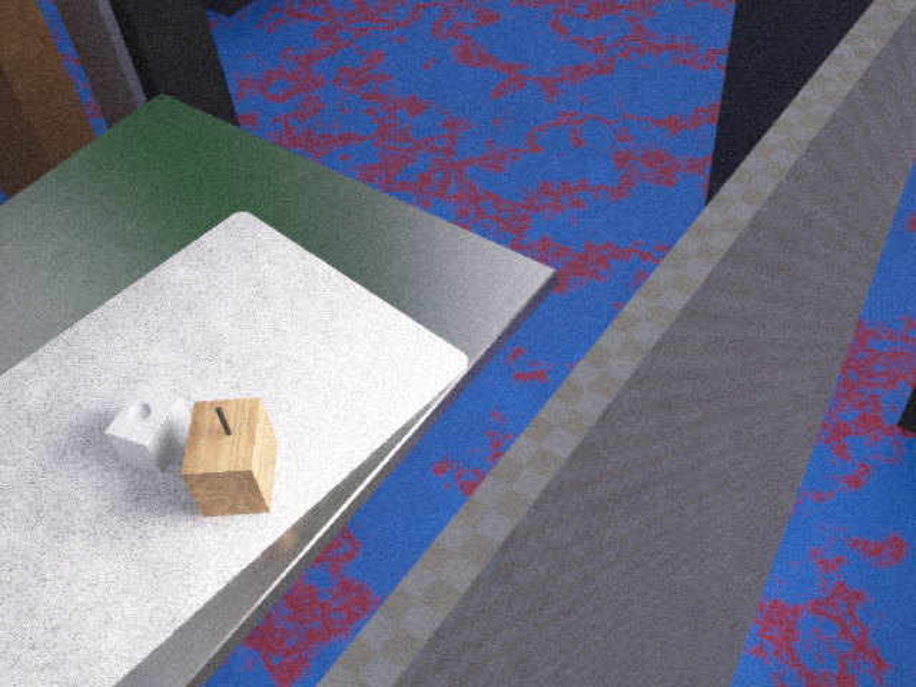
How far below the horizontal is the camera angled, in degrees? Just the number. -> 49
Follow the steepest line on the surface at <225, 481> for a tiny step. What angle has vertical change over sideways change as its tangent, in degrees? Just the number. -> 90
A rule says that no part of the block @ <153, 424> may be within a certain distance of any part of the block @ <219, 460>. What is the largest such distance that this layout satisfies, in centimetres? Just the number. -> 3.2
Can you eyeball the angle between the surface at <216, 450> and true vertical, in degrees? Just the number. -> 90
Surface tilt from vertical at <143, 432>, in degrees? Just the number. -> 89
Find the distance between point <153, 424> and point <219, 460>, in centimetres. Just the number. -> 10.4
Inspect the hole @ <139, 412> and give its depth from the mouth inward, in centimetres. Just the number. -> 1.1
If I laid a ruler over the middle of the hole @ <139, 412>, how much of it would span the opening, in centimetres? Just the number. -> 2.4
